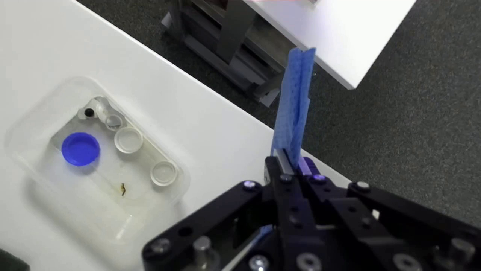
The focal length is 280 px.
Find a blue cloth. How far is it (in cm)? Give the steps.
Pixel: (294, 101)
Endpoints: (286, 150), (302, 52)
Size in the image = sqrt((302 - 286)^2 + (150 - 52)^2) = 99 px
Real size ≈ 5.8 cm
Distance from the camera = focal length * real size / size in the image = 280 * 5.8 / 99 = 16.4 cm
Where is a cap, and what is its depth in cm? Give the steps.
Pixel: (80, 148)
Endpoints: (80, 132), (80, 166)
Size in the image = 166 - 132 = 34 px
Real size ≈ 4.0 cm
Distance from the camera = focal length * real size / size in the image = 280 * 4.0 / 34 = 32.9 cm
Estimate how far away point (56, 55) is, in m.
0.326
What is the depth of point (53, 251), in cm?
33.4
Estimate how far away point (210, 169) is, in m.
0.360
